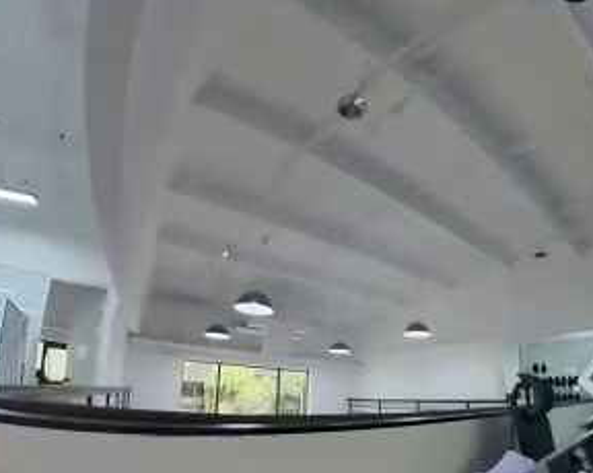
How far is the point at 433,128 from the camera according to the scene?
3.133m

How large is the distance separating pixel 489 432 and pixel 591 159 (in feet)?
11.510

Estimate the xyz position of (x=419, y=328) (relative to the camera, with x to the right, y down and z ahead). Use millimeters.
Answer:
(2189, 1645, 5290)

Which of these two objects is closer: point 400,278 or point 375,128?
point 375,128

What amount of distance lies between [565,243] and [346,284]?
4.147 m

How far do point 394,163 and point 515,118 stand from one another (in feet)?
4.955

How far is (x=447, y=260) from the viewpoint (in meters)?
5.292

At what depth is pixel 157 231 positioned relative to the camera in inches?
214.79

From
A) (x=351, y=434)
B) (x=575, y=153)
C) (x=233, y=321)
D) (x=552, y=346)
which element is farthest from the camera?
(x=233, y=321)

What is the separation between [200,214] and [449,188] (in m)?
3.537

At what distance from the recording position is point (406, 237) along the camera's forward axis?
4942 mm

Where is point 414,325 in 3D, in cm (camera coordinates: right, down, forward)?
(213.6, 162.5, 537.8)

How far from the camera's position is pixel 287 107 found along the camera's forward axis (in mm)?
3453

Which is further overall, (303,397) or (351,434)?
(303,397)

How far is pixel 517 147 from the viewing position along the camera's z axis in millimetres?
2904

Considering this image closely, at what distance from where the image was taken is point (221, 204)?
4.664 m

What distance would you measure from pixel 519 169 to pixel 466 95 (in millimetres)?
1202

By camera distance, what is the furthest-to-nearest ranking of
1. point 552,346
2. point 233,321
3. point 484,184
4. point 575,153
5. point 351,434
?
point 233,321 → point 552,346 → point 484,184 → point 575,153 → point 351,434

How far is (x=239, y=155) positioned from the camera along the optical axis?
13.257 feet

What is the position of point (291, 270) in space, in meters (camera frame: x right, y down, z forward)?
(-0.100, 0.596, 5.843)

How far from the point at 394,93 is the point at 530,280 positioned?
4.201 metres

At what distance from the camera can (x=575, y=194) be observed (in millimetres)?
3084

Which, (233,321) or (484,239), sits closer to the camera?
(484,239)
